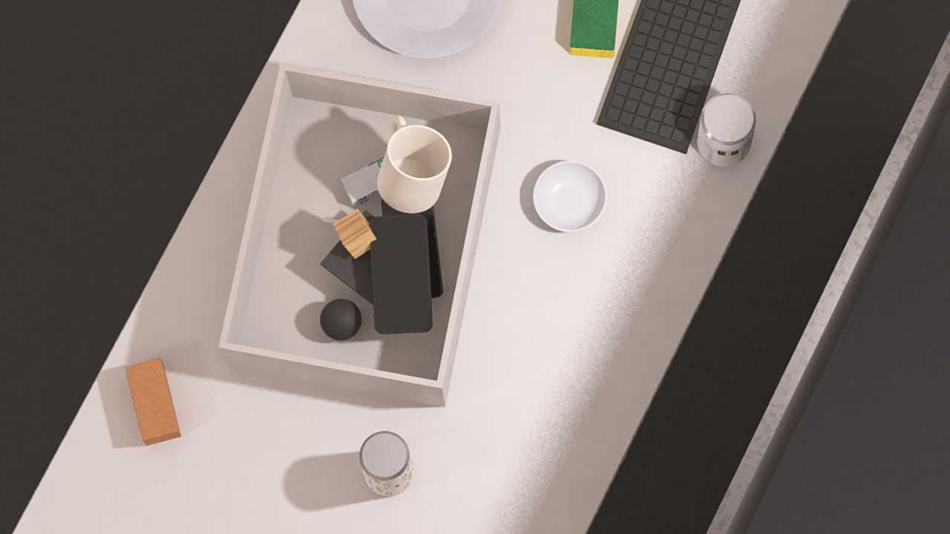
- I want to know how far the mug @ 413,167 is from the camera.
- ~4.06 metres.
- Estimate the camera's range to the ball @ 341,319.
- ~4.01 metres.
- How much distance separates the camera from the spot at pixel 292,120?
- ~4.14 metres.
- How far is the can @ 726,130 away from the spot at pixel 292,357?
- ~0.65 metres.
- Camera-to-spot at pixel 292,357 range?
- ~3.93 metres.
- camera to the can @ 726,130 distance pls
- ~4.01 metres.
- is the spot at pixel 853,235 nearer to camera compared to the spot at pixel 280,265
- Yes.
